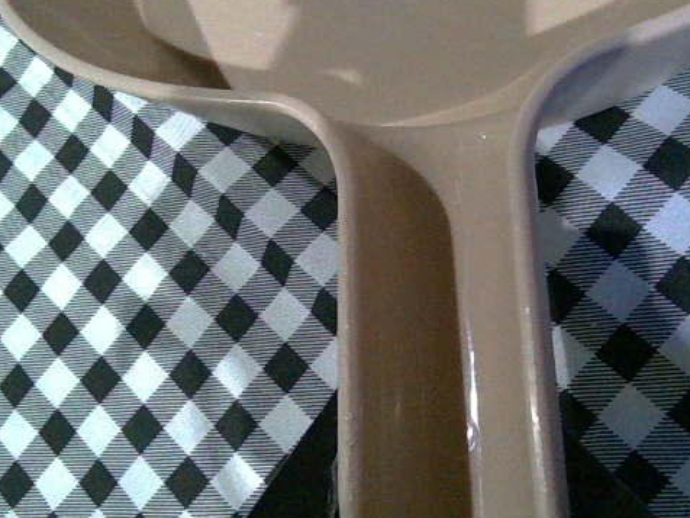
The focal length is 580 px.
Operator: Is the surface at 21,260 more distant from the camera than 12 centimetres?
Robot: yes
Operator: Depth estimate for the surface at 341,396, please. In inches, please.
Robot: 3.0 inches
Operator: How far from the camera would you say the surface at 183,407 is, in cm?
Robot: 16.2 centimetres
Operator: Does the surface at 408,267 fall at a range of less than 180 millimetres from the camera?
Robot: yes
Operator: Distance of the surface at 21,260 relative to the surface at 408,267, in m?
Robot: 0.151 metres
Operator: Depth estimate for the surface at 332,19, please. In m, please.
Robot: 0.167 metres
